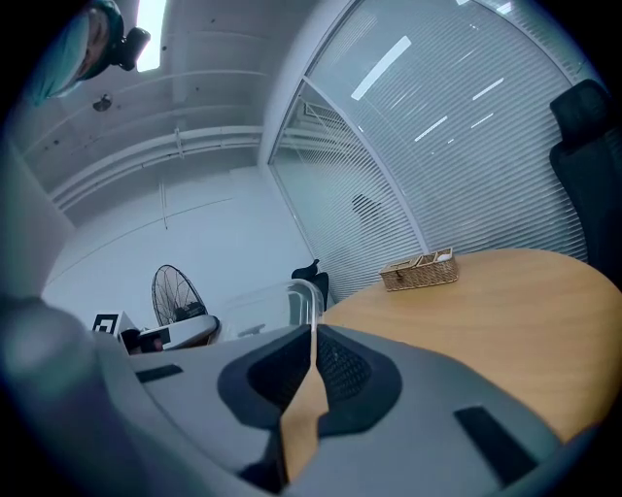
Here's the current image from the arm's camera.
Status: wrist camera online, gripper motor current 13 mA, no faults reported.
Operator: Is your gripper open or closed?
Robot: It looks closed, or nearly so, around a thin object.
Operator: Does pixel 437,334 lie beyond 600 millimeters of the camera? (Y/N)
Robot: N.
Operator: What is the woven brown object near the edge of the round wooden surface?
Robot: It is a wicker basket.
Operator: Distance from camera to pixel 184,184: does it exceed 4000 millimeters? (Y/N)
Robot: N.
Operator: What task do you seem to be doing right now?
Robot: I seem to be holding a thin, flat object in my gripper near a table, but the exact task isn't clear.
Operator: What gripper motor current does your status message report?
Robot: 13 mA
